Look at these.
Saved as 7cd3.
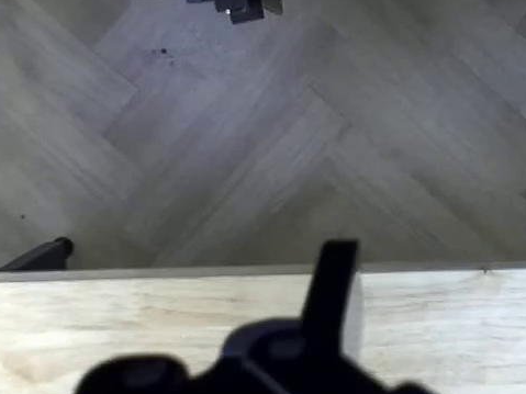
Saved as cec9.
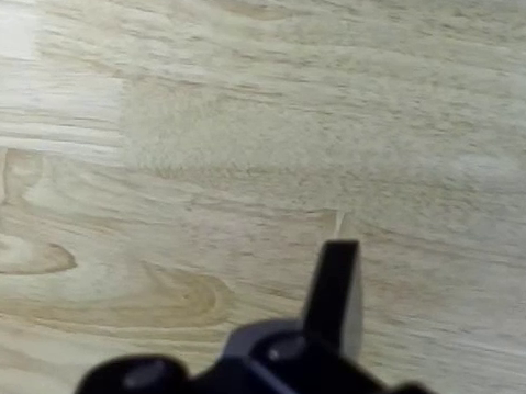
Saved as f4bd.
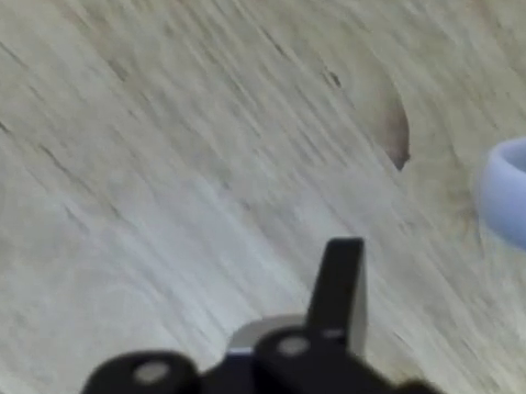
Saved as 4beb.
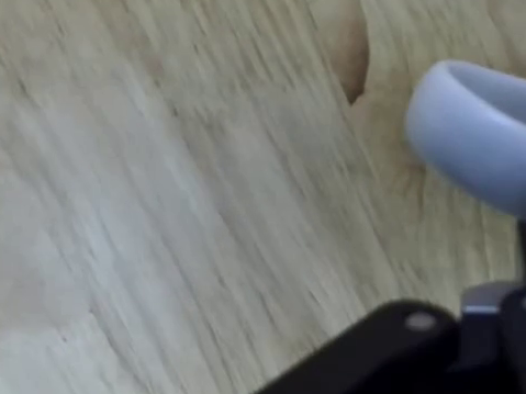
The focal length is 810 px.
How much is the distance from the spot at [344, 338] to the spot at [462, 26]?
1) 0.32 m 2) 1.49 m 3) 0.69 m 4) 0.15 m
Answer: 4) 0.15 m
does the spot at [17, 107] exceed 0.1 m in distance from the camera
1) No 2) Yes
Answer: 2) Yes
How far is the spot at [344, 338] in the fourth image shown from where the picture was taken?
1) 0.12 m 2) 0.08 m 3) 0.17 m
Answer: 1) 0.12 m
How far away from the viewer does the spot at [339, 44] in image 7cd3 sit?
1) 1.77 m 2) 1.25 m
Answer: 2) 1.25 m
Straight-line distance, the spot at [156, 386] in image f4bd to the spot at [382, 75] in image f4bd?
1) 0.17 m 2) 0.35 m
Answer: 1) 0.17 m
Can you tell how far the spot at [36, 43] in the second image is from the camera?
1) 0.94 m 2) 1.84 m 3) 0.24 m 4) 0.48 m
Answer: 4) 0.48 m
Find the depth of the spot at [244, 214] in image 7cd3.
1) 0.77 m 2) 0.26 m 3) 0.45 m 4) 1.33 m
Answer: 4) 1.33 m
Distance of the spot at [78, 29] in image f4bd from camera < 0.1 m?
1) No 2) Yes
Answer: 1) No
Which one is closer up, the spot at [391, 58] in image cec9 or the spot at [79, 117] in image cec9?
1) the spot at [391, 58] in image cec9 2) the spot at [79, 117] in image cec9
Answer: 1) the spot at [391, 58] in image cec9
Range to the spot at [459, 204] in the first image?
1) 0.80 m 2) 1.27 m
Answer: 2) 1.27 m
